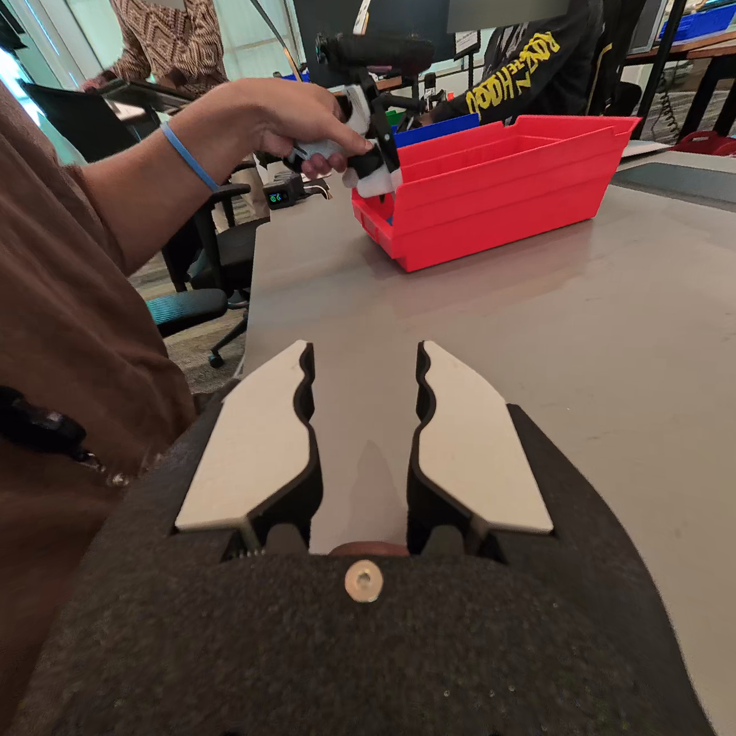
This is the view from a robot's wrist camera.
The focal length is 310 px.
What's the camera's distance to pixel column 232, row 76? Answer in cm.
383.3 centimetres.
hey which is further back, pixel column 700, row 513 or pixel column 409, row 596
Pixel column 700, row 513.
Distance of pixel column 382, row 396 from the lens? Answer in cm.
24.9 centimetres.
